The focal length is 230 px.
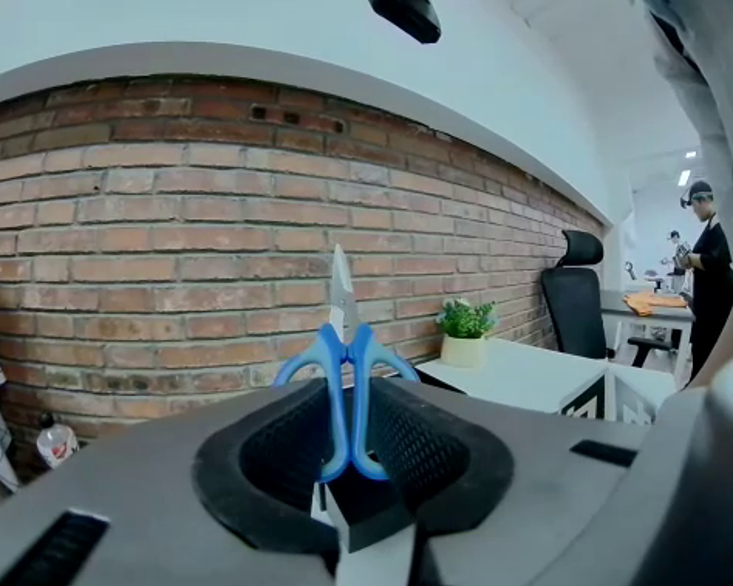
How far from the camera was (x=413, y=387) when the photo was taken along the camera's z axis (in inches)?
3.97

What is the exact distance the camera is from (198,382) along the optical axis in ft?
1.400

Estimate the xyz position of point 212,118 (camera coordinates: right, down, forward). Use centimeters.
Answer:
(-34.3, -38.6, 37.0)

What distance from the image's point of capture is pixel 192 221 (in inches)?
15.32

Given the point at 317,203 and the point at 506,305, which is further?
the point at 506,305

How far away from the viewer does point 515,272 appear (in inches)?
37.30

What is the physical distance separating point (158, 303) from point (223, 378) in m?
0.210

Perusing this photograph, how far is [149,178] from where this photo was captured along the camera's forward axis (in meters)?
0.332

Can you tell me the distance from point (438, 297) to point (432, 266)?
10.0 cm

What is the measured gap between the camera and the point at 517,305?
97.4 centimetres

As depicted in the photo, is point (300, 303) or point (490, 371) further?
point (490, 371)

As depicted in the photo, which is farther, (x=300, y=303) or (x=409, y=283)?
(x=409, y=283)

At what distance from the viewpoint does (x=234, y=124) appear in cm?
39.6

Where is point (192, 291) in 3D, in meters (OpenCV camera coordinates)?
(-0.354, 0.004, 0.405)

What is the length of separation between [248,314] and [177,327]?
154mm

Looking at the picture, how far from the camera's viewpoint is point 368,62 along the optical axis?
0.376m

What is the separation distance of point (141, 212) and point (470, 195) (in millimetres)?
966

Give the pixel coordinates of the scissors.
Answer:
(348, 370)
